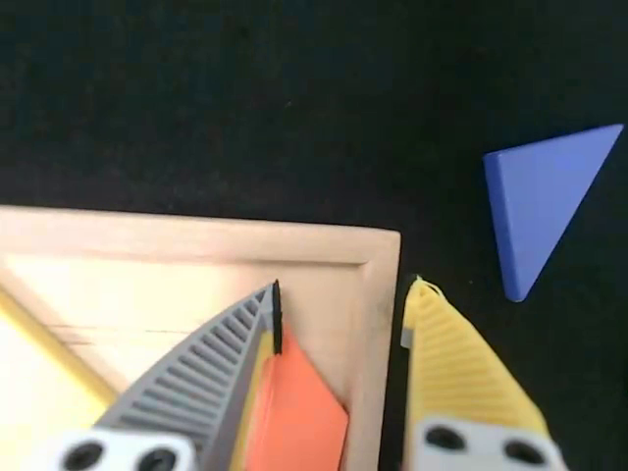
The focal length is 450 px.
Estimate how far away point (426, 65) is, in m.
0.126
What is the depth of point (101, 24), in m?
0.109
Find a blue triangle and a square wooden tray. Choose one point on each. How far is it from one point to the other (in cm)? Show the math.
Blue triangle: pixel (540, 182), depth ~ 13.0 cm
Square wooden tray: pixel (121, 284), depth ~ 12.1 cm
Offset across the image ~ 12.1 cm
Depth offset = 13.0 - 12.1 = 0.9 cm
Distance = sqrt(offset across the image**2 + depth offset**2) = sqrt(12.1**2 + 0.9**2) = 12.1 cm
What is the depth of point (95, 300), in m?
0.121
